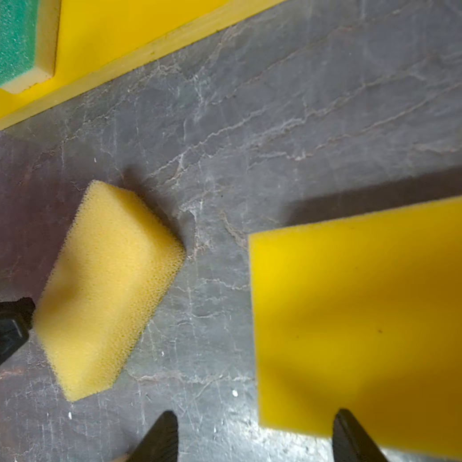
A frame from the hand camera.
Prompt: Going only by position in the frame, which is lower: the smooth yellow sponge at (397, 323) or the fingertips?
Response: the fingertips

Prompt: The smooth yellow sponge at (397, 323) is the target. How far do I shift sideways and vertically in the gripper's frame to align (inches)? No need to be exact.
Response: 2 to the right and 1 up

